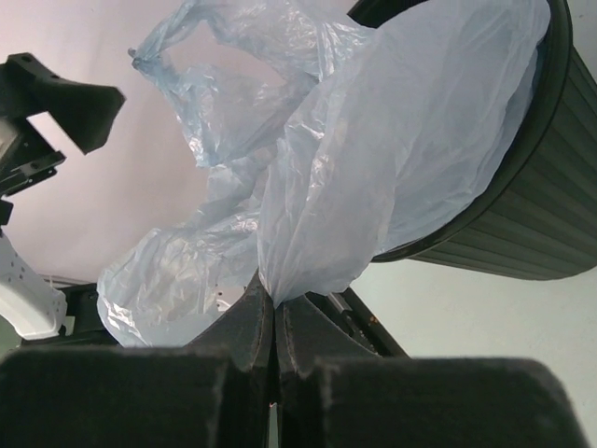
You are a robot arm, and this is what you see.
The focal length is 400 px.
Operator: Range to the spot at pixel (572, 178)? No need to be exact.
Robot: 0.27 meters
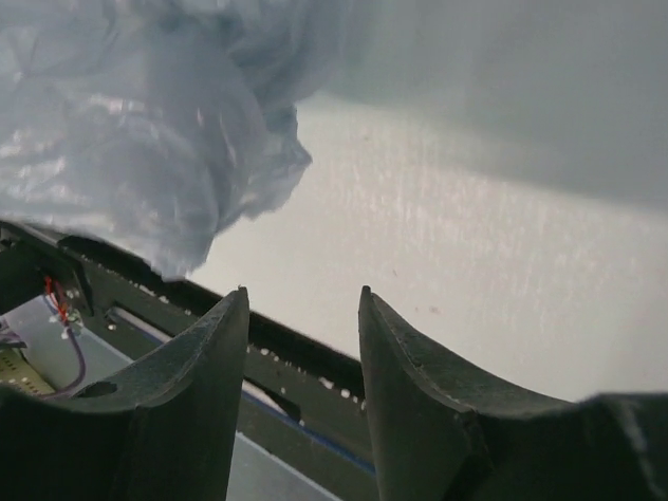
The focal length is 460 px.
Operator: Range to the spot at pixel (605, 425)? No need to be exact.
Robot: 0.03 meters
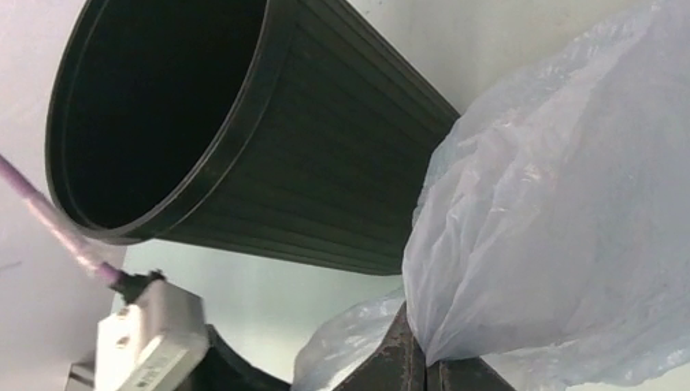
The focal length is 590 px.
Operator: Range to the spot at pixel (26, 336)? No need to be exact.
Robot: 0.85 meters
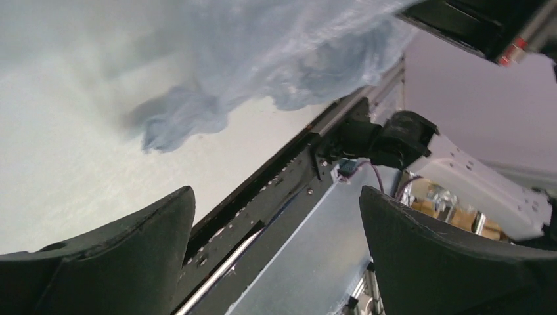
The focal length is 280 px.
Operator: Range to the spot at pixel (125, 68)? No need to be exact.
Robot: 0.24 meters
